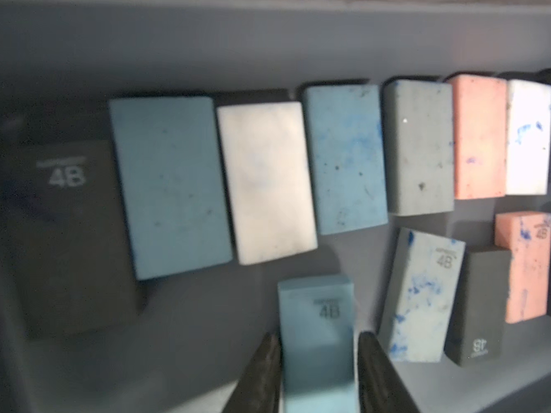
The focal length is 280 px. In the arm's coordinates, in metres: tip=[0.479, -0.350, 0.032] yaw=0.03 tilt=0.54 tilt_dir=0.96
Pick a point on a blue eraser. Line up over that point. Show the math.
Blue eraser: pixel (316, 350)
Where the gripper would land: (315, 350)
Error right in the picture ≈ -0.003 m
Error up in the picture ≈ 0.006 m
Picture right, in the arm's axes = (cos(yaw), sin(yaw)) = (cos(0.03), sin(0.03)) = (1.000, 0.030)
Picture up, in the arm's axes = (-sin(yaw), cos(yaw)) = (-0.030, 1.000)
Move = error right * picture right + error up * picture up = -0.003 * (1.000, 0.030) + 0.006 * (-0.030, 1.000) = (-0.003, 0.006) m
Target = tip + move = (0.479, -0.350) + (-0.003, 0.006) = (0.476, -0.344) m
Distance to move = sqrt((-0.003)^2 + 0.006^2) = 0.007 m
Already lined up (within 0.02 m)? 0.007 < 0.02, so yes
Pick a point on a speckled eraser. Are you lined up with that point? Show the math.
Speckled eraser: pixel (422, 294)
Where the gripper would land: (315, 350)
Error right in the picture ≈ 0.039 m
Error up in the picture ≈ 0.016 m
Picture right, in the arm's axes = (cos(yaw), sin(yaw)) = (cos(0.03), sin(0.03)) = (1.000, 0.030)
Picture up, in the arm's axes = (-sin(yaw), cos(yaw)) = (-0.030, 1.000)
Move = error right * picture right + error up * picture up = 0.039 * (1.000, 0.030) + 0.016 * (-0.030, 1.000) = (0.039, 0.017) m
Target = tip + move = (0.479, -0.350) + (0.039, 0.017) = (0.518, -0.333) m
Distance to move = sqrt(0.039^2 + 0.017^2) = 0.043 m
Lined up (within 0.02 m)? 0.043 >= 0.02, so no
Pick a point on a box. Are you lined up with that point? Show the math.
Box: pixel (168, 341)
Where the gripper would land: (315, 350)
Error right in the picture ≈ -0.046 m
Error up in the picture ≈ 0.008 m
Picture right, in the arm's axes = (cos(yaw), sin(yaw)) = (cos(0.03), sin(0.03)) = (1.000, 0.030)
Picture up, in the arm's axes = (-sin(yaw), cos(yaw)) = (-0.030, 1.000)
Move = error right * picture right + error up * picture up = -0.046 * (1.000, 0.030) + 0.008 * (-0.030, 1.000) = (-0.046, 0.007) m
Target = tip + move = (0.479, -0.350) + (-0.046, 0.007) = (0.433, -0.343) m
Distance to move = sqrt((-0.046)^2 + 0.007^2) = 0.047 m
Lined up (within 0.02 m)? 0.047 >= 0.02, so no
